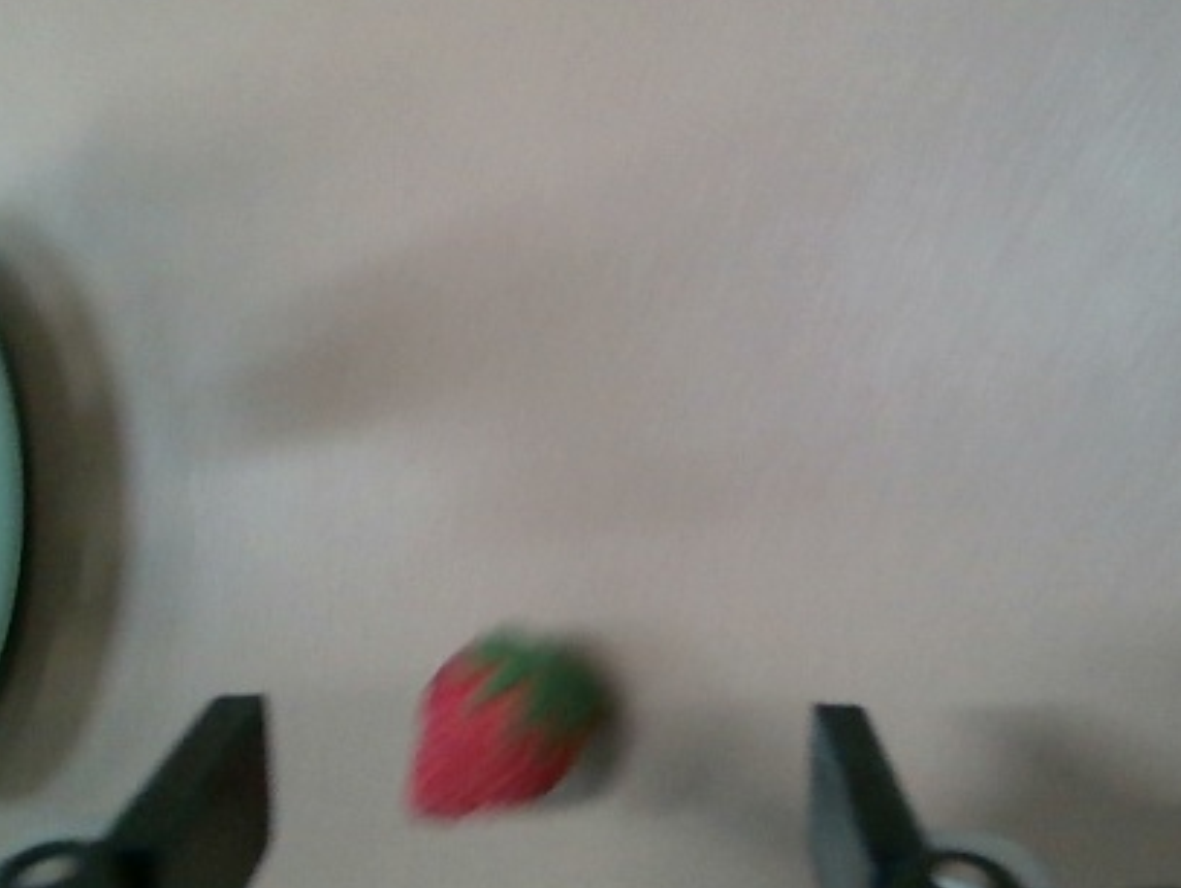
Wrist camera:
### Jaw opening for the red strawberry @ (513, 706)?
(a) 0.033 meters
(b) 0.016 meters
a

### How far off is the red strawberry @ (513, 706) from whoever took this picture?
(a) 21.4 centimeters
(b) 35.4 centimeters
a

